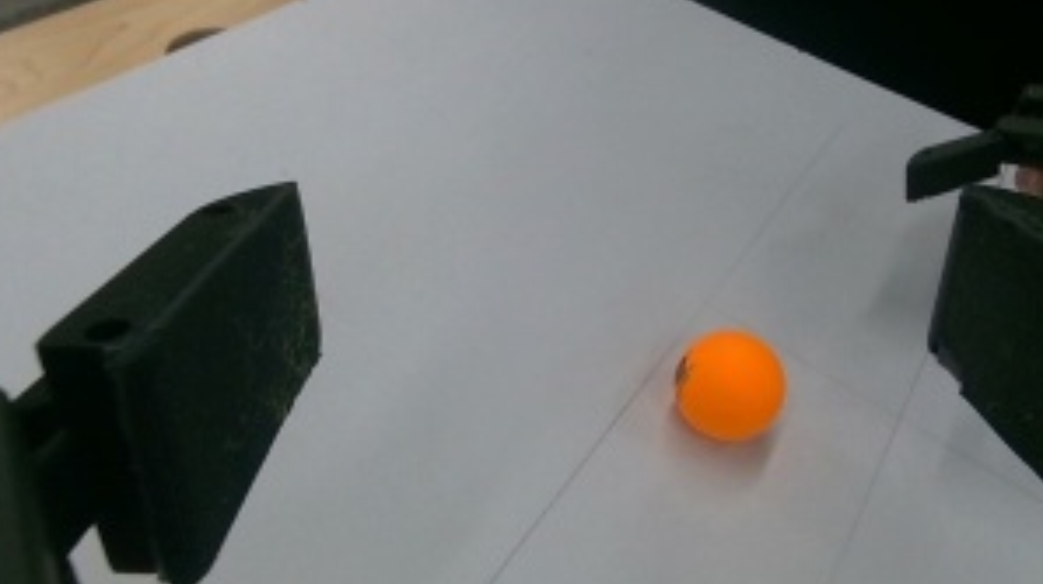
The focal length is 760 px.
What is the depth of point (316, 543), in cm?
23.7
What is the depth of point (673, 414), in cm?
29.3
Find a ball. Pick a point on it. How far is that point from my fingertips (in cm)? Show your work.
Where the fingertips would meet: at (610, 257), depth: about 10.8 cm
Ball: at (729, 386), depth: about 26.3 cm
Ahead = object depth - fingertip depth = 26.3 - 10.8 = 15.5 cm
Right of the fingertips: about 4.8 cm
Down from the fingertips: about 3.8 cm
Distance = sqrt(ahead^2 + right^2 + down^2) = sqrt(15.5^2 + 4.8^2 + 3.8^2) = 16.7 cm
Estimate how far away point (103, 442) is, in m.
0.066
